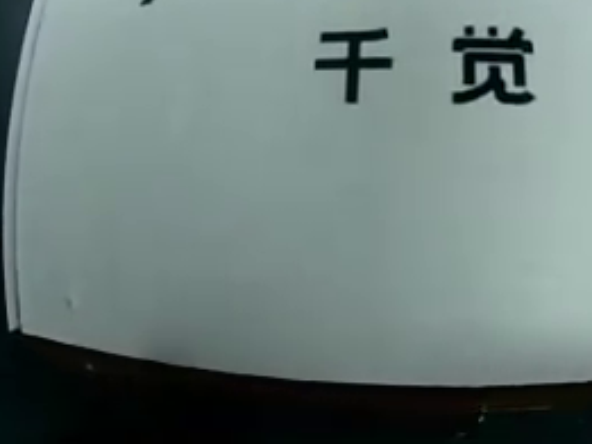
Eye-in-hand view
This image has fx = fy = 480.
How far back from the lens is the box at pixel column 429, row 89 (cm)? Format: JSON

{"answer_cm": 7.9}

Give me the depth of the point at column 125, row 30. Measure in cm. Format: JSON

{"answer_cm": 9.9}

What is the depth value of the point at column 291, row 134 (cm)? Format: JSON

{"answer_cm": 8.6}

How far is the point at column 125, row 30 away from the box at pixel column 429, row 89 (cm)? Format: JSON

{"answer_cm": 7.0}

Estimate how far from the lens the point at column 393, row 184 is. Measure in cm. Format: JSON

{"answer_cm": 8.0}

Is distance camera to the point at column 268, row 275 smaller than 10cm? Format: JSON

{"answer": true}

